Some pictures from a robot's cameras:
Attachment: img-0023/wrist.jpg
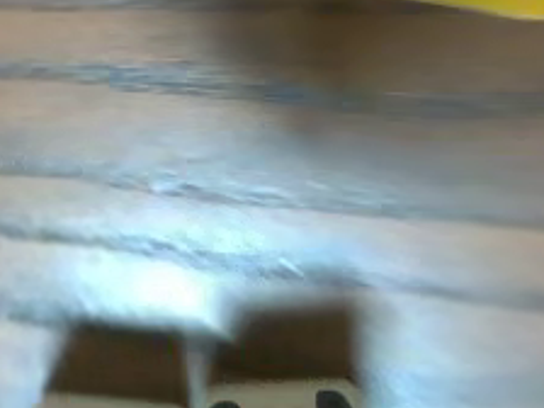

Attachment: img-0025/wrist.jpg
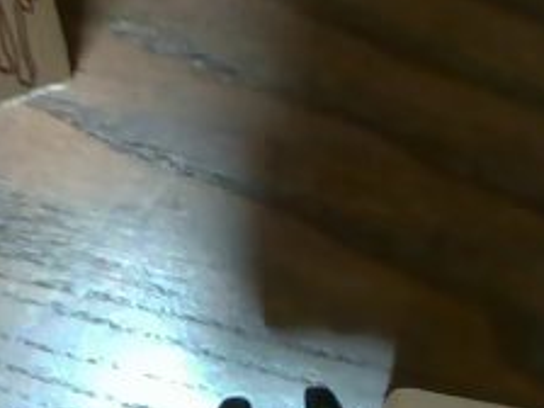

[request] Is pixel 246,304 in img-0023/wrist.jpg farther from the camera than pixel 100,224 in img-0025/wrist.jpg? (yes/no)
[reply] yes
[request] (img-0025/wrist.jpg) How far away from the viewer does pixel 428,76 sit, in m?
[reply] roughly 0.104m
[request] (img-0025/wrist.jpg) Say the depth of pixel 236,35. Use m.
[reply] roughly 0.105m
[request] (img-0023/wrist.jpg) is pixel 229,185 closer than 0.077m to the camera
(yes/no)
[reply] no
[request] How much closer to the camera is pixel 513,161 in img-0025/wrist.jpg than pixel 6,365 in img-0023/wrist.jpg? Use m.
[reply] 0.048m
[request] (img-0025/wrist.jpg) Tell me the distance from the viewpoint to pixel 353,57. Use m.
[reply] roughly 0.104m
